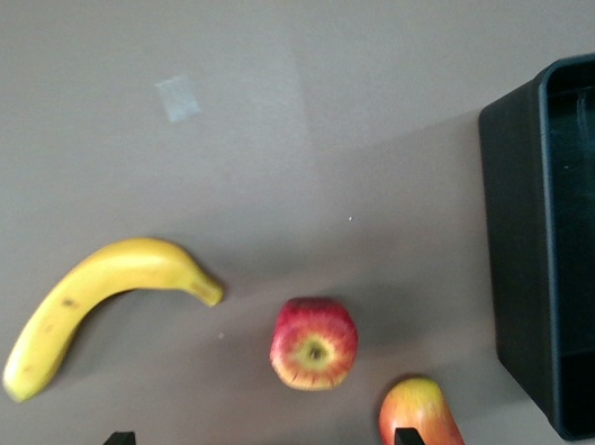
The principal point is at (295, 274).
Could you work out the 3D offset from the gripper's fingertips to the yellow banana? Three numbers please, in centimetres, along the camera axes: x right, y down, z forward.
(-13.5, -4.5, 16.1)
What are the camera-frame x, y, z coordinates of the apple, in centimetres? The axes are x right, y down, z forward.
(1.3, 5.0, 31.1)
